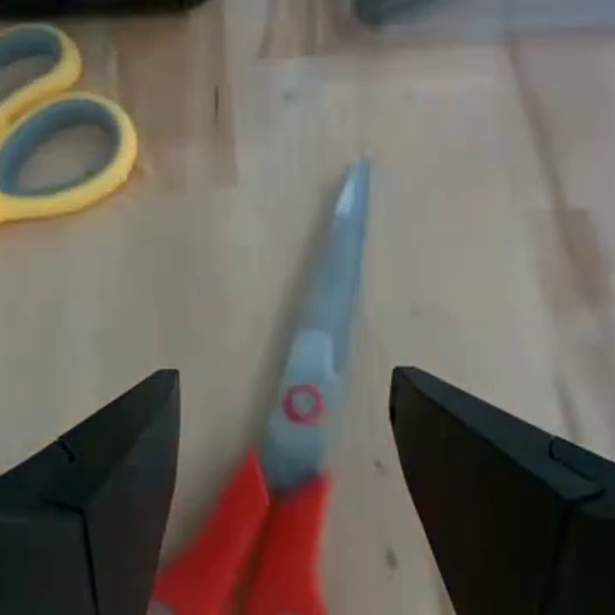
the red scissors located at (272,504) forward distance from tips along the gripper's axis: 2 cm
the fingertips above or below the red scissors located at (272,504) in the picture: above
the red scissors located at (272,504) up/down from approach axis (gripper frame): down by 4 cm
